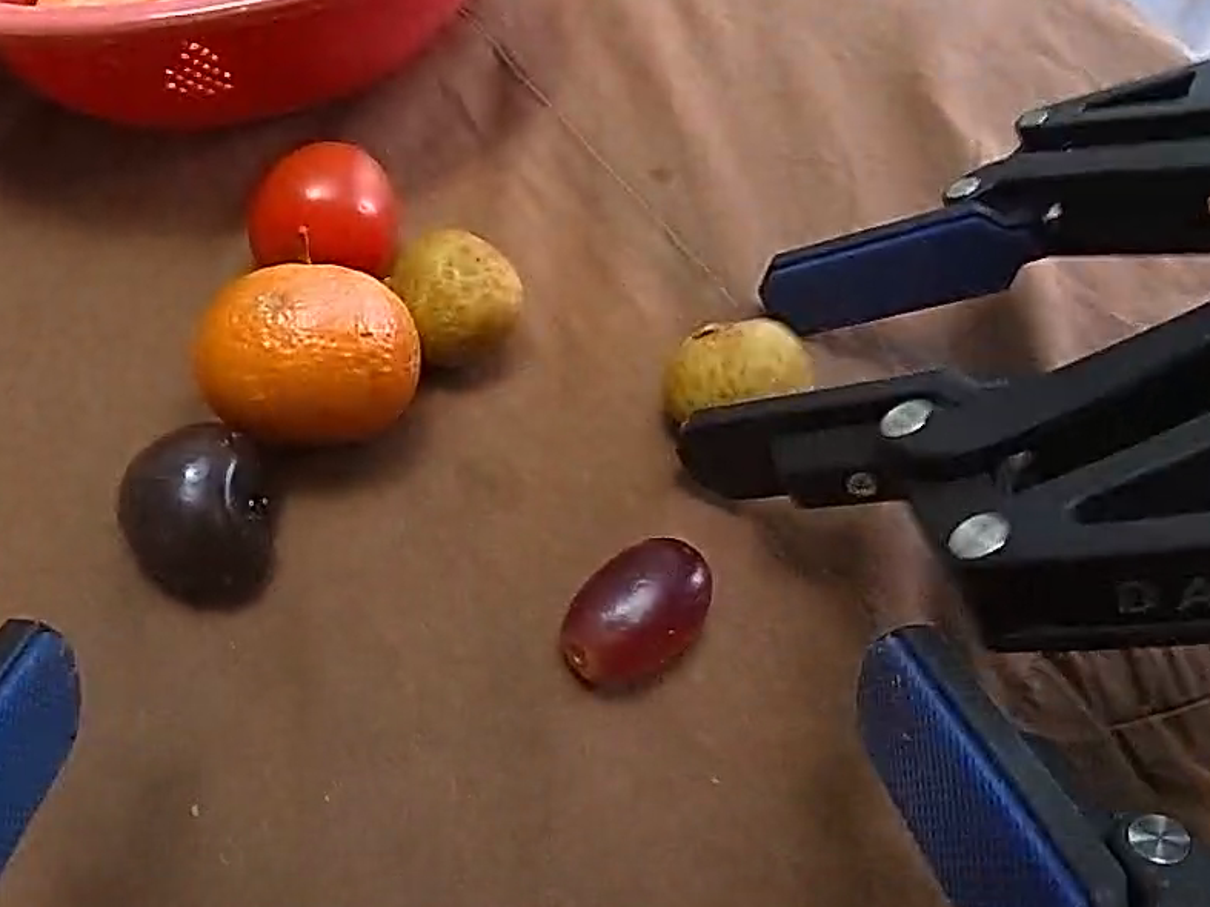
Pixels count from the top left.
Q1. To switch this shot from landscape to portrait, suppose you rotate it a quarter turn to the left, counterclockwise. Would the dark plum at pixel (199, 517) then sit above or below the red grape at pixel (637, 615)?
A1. below

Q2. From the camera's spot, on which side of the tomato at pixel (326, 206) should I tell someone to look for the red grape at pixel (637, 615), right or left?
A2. right

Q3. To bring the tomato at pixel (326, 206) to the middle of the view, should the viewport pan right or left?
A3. left

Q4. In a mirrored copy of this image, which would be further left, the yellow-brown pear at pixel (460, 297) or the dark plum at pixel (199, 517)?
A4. the yellow-brown pear

